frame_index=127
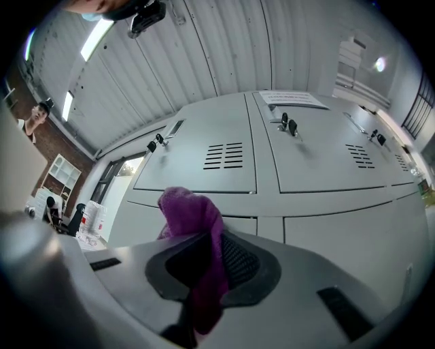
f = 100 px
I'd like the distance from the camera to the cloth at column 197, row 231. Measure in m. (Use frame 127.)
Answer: 0.099 m
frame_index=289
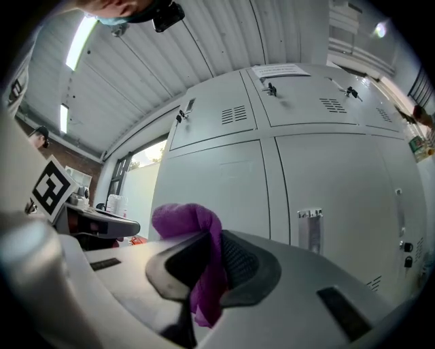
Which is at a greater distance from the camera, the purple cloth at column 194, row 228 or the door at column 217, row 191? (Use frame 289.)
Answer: the door
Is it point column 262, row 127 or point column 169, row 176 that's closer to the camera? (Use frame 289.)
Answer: point column 262, row 127
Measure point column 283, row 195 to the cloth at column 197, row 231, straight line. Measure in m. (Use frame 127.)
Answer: 0.109 m
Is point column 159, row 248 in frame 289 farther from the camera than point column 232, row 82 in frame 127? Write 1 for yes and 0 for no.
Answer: 0
